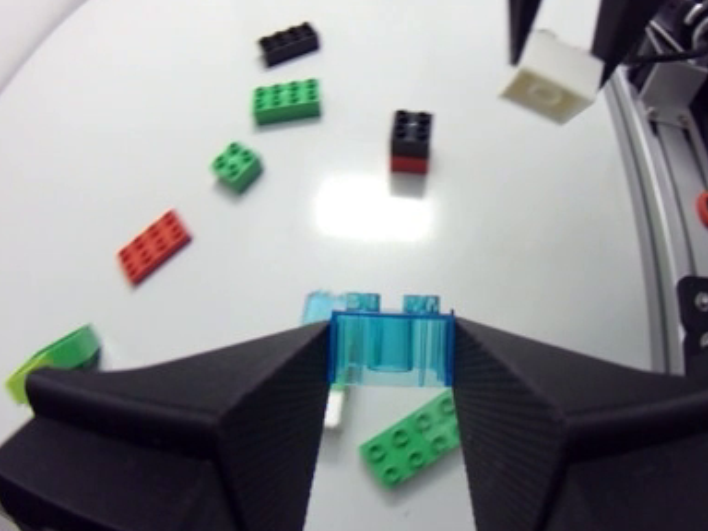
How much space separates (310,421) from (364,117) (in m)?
0.315

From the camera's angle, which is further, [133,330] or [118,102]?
[118,102]

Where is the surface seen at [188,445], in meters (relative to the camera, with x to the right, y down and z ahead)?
(-0.018, 0.019, 0.039)

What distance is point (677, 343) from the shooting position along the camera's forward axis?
8.29 inches

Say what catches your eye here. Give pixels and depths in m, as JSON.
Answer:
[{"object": "white bench", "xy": [37, 137], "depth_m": 0.398}, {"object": "translucent blue plastic duplo brick", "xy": [391, 360], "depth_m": 0.103}]

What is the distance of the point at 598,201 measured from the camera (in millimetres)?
299

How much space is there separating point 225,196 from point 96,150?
0.185 metres

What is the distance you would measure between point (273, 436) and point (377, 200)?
267 mm

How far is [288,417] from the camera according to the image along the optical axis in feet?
0.231

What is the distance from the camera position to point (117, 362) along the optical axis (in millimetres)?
276

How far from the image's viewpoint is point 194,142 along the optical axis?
359mm

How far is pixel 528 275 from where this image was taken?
279 mm

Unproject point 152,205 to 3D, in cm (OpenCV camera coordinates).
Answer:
(-17.7, -4.8, 33.3)

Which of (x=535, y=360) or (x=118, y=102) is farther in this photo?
(x=118, y=102)

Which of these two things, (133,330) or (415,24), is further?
(415,24)

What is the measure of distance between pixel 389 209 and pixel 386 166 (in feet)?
0.133

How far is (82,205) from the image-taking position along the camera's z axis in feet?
1.123

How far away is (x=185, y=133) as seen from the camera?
0.366 m
